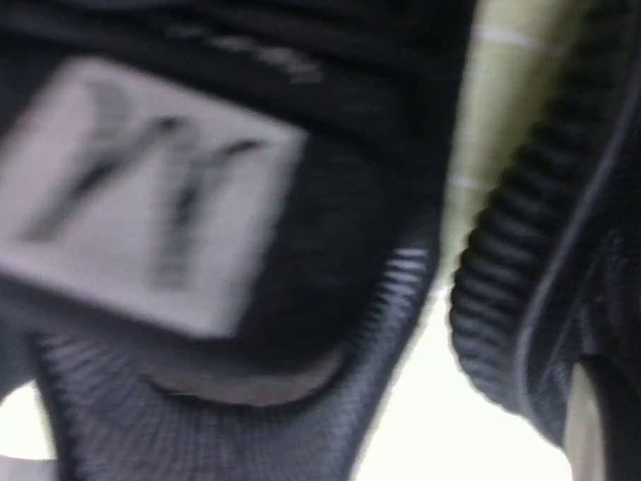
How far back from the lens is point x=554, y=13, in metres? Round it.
0.13 metres
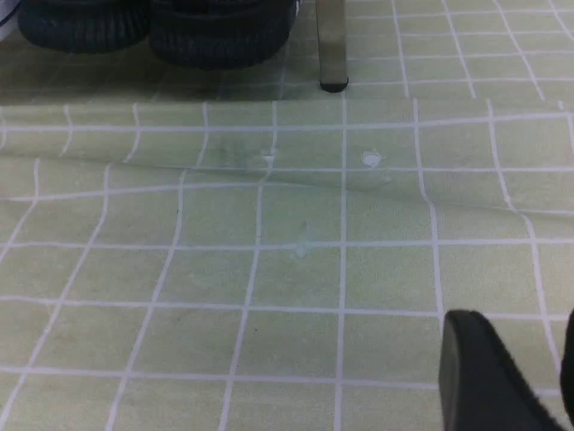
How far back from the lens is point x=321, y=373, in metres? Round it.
0.22 metres
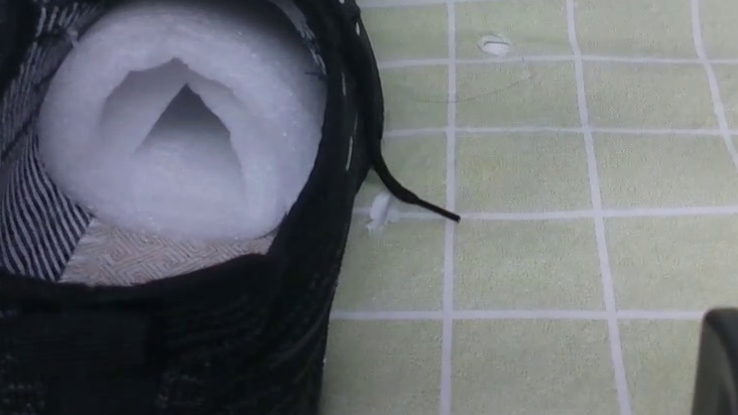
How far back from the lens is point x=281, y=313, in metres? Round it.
0.17 metres
